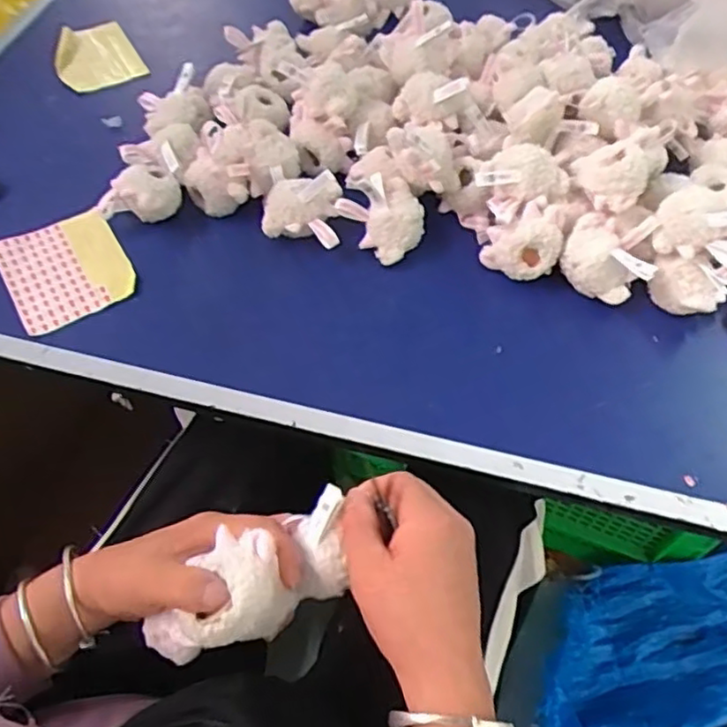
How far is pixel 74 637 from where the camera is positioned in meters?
0.42

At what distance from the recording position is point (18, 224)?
0.59 meters

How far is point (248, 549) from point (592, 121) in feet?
1.55

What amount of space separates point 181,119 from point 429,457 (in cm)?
39.4

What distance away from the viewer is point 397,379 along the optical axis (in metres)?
0.52

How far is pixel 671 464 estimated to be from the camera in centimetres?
48.6

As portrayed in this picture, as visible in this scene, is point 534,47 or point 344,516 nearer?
point 344,516

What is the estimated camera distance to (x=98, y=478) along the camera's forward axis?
1.813 ft

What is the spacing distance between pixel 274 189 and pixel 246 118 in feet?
0.28

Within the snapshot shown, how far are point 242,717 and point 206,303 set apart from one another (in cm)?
31.4

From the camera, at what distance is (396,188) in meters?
0.60

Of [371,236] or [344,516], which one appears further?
[371,236]

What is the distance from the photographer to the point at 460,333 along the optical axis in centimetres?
55.2

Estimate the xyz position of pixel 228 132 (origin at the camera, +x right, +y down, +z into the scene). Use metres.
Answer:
(-0.127, -0.216, 0.623)

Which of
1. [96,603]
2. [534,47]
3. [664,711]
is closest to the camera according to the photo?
[96,603]

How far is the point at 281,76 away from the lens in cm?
66.5

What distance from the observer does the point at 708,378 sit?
52.8 centimetres

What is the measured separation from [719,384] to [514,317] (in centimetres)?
16.7

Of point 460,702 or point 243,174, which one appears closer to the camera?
point 460,702

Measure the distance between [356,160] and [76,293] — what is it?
0.916 feet

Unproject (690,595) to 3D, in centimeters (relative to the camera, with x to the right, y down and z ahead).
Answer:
(42.4, 30.2, 86.4)

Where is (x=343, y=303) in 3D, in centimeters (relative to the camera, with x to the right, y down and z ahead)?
(-1.7, -5.0, 56.3)

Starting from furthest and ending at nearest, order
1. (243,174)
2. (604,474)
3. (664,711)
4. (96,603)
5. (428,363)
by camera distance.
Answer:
1. (664,711)
2. (243,174)
3. (428,363)
4. (604,474)
5. (96,603)
